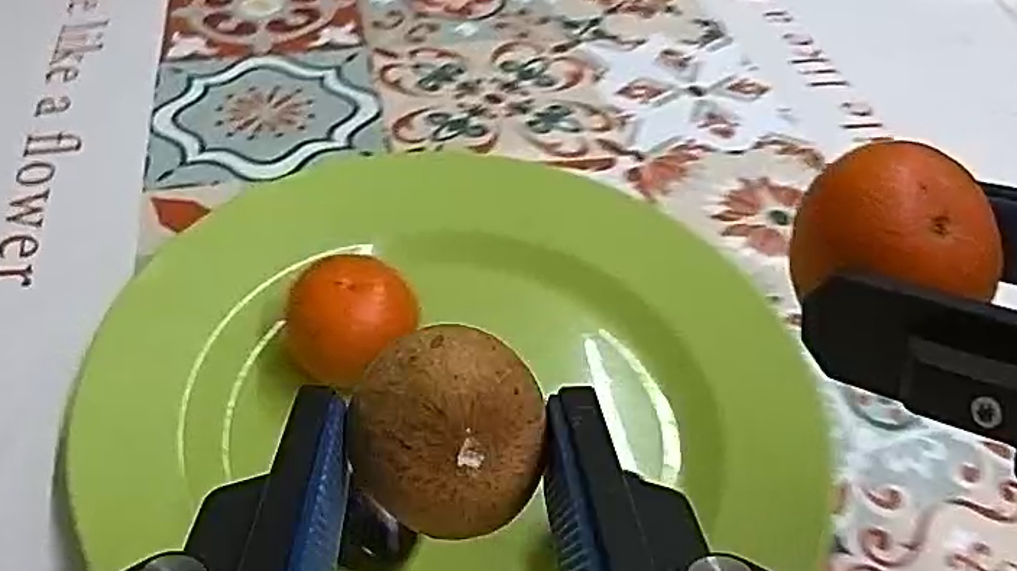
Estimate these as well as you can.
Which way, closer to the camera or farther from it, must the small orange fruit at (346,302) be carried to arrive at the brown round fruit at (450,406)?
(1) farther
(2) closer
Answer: 2
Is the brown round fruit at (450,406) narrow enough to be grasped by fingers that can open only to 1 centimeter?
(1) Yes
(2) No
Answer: 2
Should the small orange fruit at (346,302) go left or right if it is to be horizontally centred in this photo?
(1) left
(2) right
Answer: 2
